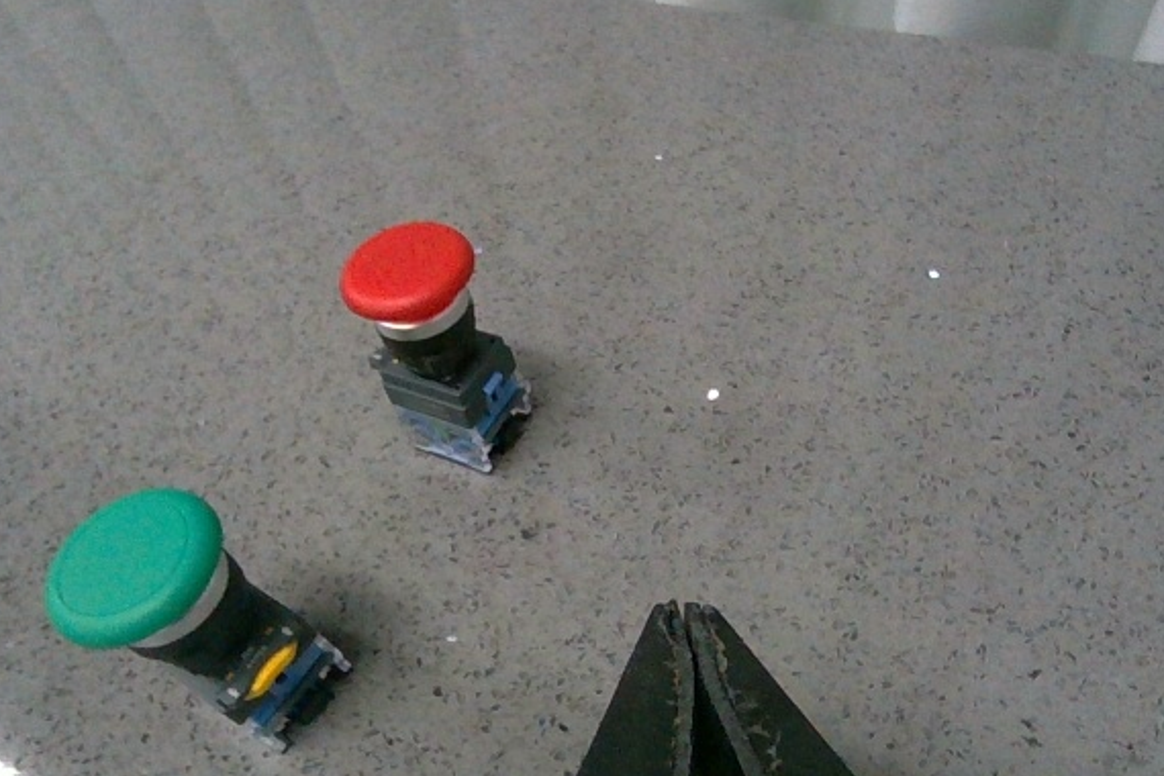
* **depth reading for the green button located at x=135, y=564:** 18 centimeters
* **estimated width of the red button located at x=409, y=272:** 4 centimeters
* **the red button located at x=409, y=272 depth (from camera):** 23 centimeters
